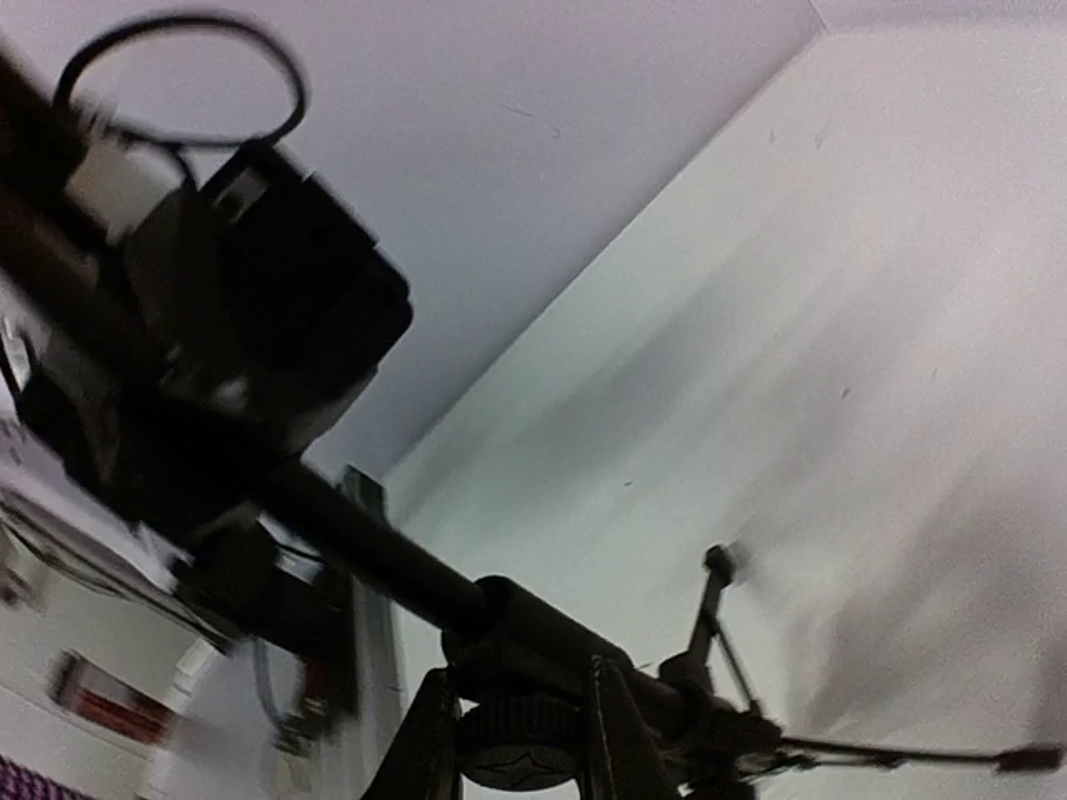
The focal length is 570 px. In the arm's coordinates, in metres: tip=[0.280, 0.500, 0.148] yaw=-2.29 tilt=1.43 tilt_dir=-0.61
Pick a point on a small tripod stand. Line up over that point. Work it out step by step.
Small tripod stand: pixel (554, 724)
Going straight down, the gripper lands at: (518, 693)
Error right in the picture ≈ 0.007 m
Error up in the picture ≈ -0.008 m
Picture right, in the arm's axes = (cos(yaw), sin(yaw)) = (cos(-2.29), sin(-2.29)) = (-0.659, -0.752)
Picture up, in the arm's axes = (-sin(yaw), cos(yaw)) = (0.752, -0.659)
Move = error right × picture right + error up × picture up = 0.007 × (-0.659, -0.752) + (-0.008) × (0.752, -0.659) = (-0.011, 0.000) m
Goal = tip + move = (0.280, 0.500) + (-0.011, 0.000) = (0.269, 0.500) m
Distance to move = √((-0.011)² + 0.000²) = 0.011 m
Already lined up (within 0.02 m)? 0.011 < 0.02, so yes
